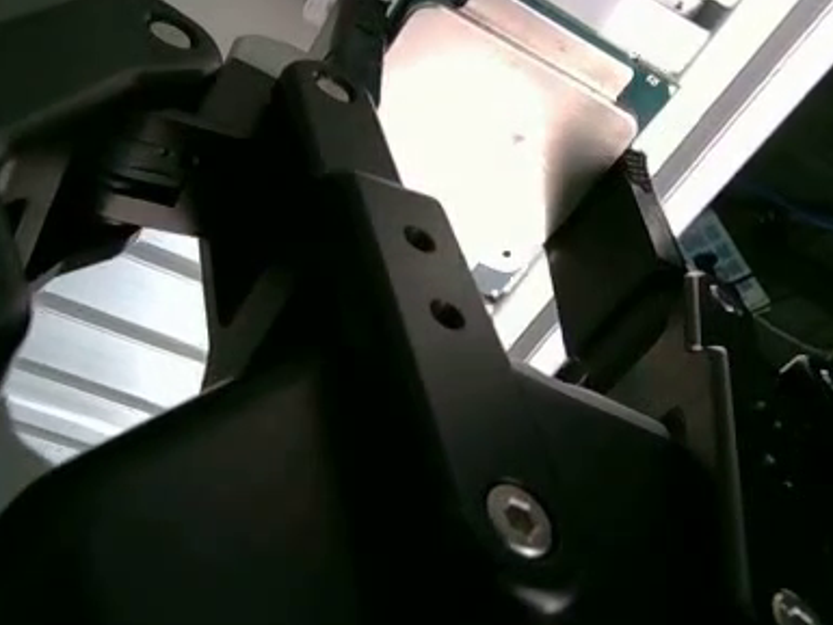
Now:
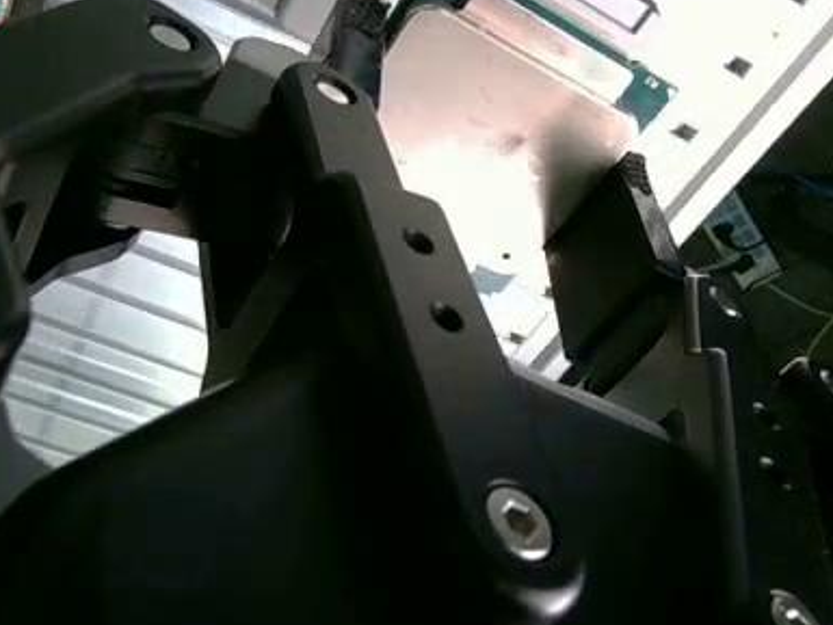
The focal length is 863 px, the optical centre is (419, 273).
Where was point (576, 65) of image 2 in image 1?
moved
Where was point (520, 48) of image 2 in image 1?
moved
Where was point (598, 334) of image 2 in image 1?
on the gripper
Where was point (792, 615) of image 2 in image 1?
on the gripper
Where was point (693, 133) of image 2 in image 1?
hidden
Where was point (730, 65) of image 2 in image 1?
hidden
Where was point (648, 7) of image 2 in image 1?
hidden
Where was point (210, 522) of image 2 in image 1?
on the gripper
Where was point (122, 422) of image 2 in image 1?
out of view
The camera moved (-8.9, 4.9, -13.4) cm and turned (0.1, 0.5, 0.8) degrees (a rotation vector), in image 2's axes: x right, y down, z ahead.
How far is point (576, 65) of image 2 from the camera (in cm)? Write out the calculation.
In image 1: it moved, so can't triangulate
Estimated depth ≈ 14.0 cm
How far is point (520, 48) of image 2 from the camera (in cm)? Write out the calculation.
In image 1: it moved, so can't triangulate
Estimated depth ≈ 13.7 cm
